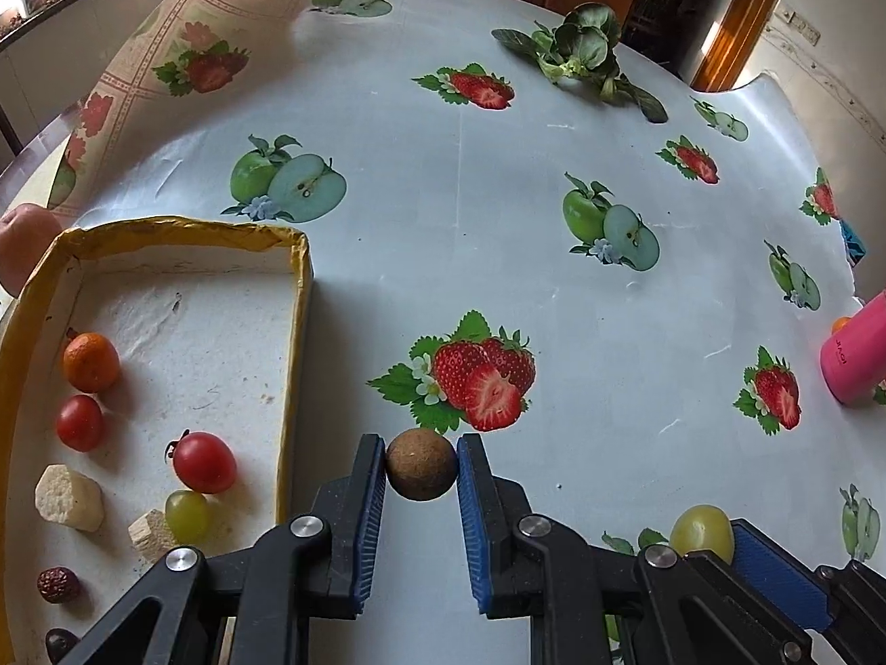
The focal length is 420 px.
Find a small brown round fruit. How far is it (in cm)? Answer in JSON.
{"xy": [421, 464], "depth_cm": 11.1}
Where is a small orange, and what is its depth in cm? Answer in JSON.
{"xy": [91, 361], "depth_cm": 18.0}
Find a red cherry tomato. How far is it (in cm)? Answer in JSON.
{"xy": [79, 421], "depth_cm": 16.8}
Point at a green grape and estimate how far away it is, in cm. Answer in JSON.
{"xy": [187, 515], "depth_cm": 16.1}
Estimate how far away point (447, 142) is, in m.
0.30
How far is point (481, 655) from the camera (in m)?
0.16
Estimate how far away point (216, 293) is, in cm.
23.9
